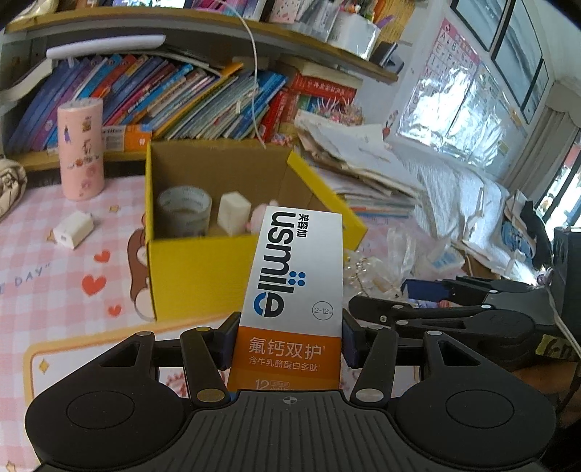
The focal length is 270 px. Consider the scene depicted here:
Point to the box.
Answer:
(203, 269)

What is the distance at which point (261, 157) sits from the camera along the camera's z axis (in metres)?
0.420

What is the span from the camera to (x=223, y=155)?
0.387m

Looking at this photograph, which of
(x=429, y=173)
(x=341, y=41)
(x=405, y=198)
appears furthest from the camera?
(x=429, y=173)

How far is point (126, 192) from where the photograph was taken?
0.411m

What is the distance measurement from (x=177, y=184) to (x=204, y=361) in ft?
1.200

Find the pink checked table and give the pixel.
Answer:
[44, 261]

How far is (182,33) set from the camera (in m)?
0.421

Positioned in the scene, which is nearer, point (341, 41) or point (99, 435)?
point (99, 435)

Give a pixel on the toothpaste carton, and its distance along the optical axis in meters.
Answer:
(296,291), 0.137 meters

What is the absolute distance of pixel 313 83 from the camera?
1.988 ft

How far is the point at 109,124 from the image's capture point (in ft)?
1.381

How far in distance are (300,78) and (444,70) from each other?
95.7 centimetres

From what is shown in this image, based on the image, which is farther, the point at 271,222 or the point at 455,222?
the point at 455,222

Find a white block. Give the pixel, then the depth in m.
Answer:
[234,212], 0.387 m

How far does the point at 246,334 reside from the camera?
122 mm

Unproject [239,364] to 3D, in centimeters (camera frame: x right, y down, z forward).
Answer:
(-2.4, 5.1, 11.4)

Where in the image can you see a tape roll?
[184,210]

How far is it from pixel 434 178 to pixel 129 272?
127.1 centimetres

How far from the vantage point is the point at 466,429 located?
0.041m

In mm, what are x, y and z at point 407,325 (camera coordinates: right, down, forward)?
(67, 43, 142)

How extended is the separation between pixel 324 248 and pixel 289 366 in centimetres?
7.0
